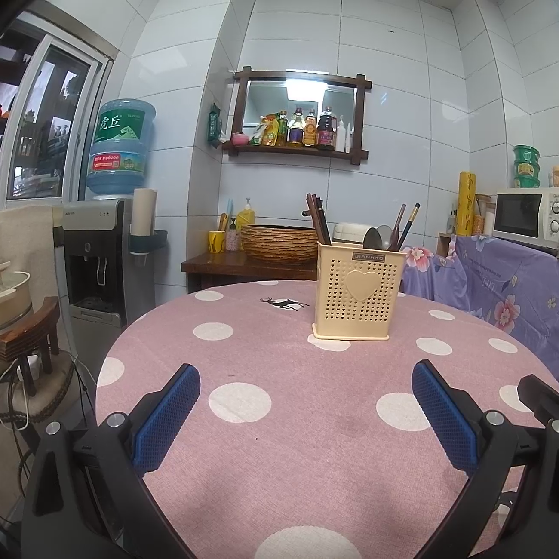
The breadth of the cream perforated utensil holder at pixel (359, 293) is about 5.3 inches.
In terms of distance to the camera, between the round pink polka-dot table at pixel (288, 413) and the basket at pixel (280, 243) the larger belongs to the basket.
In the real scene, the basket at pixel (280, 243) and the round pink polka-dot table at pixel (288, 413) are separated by 31.7 inches, point to point.
